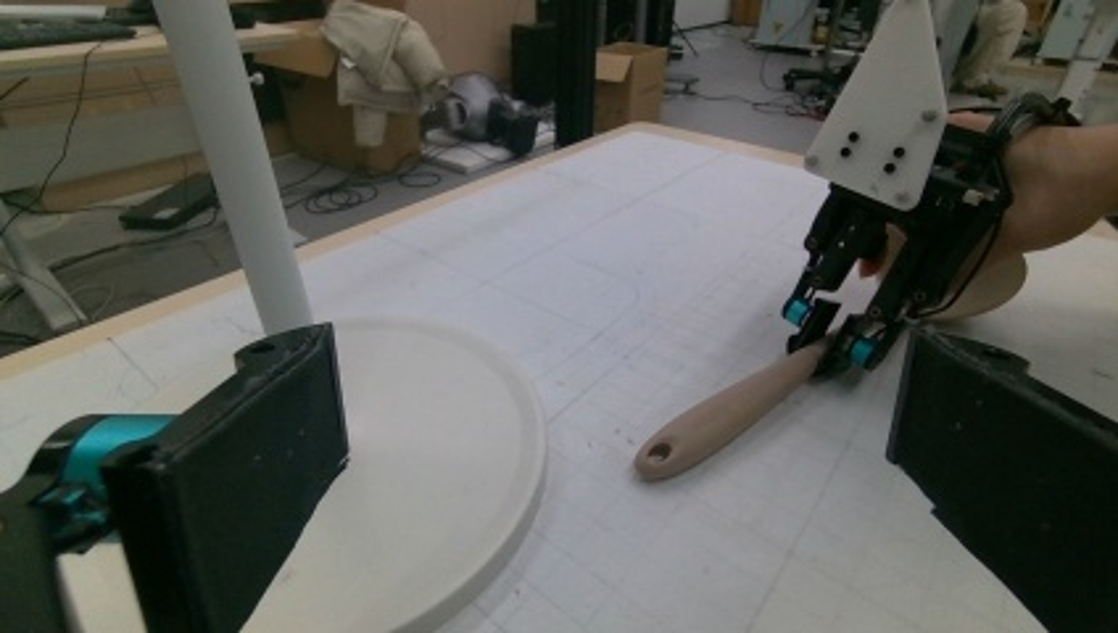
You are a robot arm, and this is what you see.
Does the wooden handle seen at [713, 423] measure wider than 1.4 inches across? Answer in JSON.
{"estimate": false}
